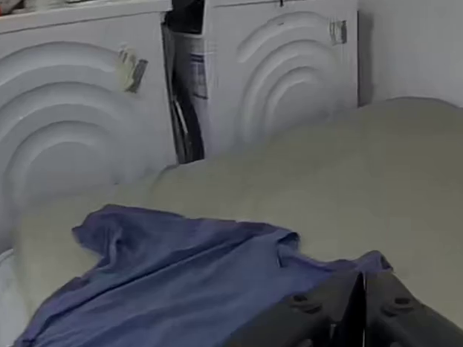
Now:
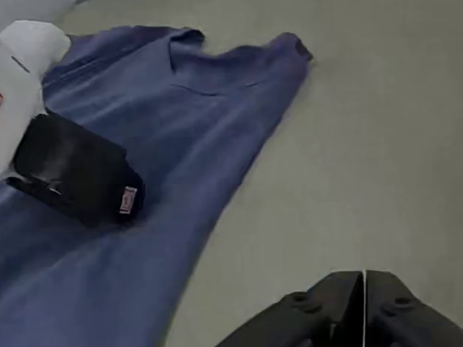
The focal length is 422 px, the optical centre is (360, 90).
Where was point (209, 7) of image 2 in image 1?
[294, 202]
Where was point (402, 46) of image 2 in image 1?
[457, 257]
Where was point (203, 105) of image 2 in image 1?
hidden
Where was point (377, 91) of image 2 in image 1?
[443, 299]
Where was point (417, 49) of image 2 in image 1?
out of view
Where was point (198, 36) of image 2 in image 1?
[295, 238]
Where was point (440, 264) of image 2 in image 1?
out of view
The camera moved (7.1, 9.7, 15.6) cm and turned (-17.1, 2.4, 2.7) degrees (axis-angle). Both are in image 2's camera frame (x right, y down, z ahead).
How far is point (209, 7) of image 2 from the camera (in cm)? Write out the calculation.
In image 1: (294, 202)
Lens distortion: too large to triangulate
Depth by eye ≈ 55.0 cm
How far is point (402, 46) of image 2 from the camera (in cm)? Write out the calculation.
In image 1: (457, 257)
Lens distortion: too large to triangulate
Depth by eye ≈ 42.5 cm
